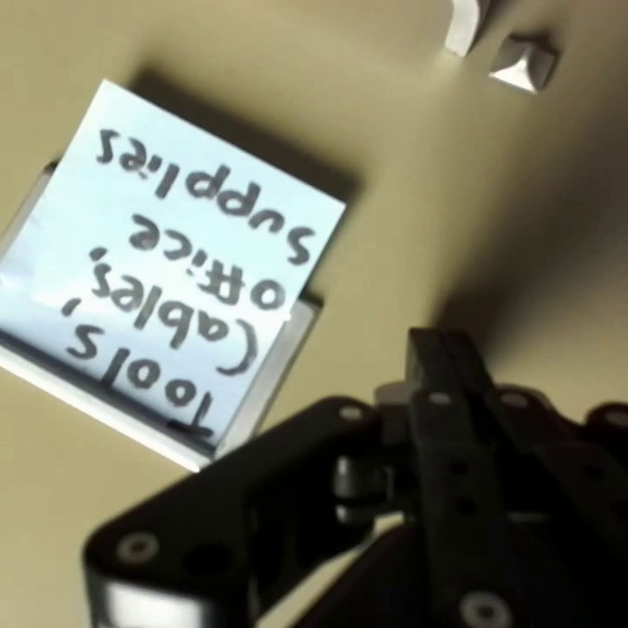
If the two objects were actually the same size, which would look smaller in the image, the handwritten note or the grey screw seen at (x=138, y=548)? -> the handwritten note
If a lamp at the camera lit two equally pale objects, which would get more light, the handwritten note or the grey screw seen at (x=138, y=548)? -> the grey screw
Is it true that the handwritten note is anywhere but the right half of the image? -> yes
